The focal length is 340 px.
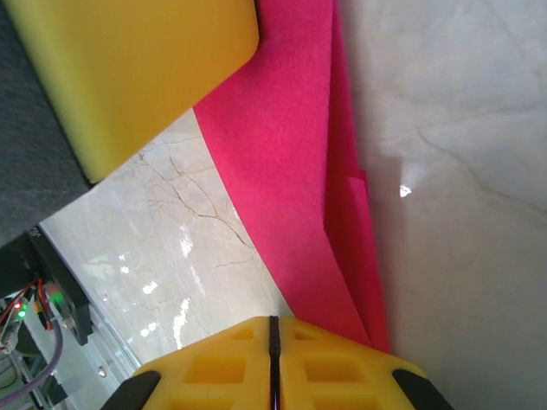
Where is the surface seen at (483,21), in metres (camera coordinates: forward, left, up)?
(0.043, -0.026, 0.023)

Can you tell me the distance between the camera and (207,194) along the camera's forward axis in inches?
3.82

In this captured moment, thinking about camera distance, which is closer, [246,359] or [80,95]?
[80,95]

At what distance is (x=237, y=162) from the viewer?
79mm

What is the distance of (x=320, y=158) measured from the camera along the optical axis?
6.3cm

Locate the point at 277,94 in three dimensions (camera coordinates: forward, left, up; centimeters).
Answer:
(6.5, -0.1, 2.1)

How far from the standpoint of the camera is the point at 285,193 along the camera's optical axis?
7.2 centimetres

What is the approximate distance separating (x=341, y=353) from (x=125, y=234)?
11.7 centimetres

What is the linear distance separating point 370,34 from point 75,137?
0.045 metres

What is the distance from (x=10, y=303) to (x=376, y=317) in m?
0.358

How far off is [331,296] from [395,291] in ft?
0.046

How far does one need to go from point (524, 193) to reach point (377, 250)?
2.6 cm

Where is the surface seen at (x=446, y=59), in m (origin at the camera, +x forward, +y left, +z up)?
(0.047, -0.024, 0.020)

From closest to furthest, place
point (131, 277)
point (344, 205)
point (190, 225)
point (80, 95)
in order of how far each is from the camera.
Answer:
point (80, 95) → point (344, 205) → point (190, 225) → point (131, 277)

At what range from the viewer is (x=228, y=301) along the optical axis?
109 millimetres

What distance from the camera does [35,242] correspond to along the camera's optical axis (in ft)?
0.908

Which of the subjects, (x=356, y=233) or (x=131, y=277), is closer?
(x=356, y=233)

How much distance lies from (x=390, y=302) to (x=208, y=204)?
0.056 metres

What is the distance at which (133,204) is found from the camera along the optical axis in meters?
0.135

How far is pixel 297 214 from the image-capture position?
7.2 cm

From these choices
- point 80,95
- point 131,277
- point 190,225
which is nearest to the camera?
point 80,95

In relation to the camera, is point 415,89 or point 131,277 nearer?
point 415,89

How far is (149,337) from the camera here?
0.181m
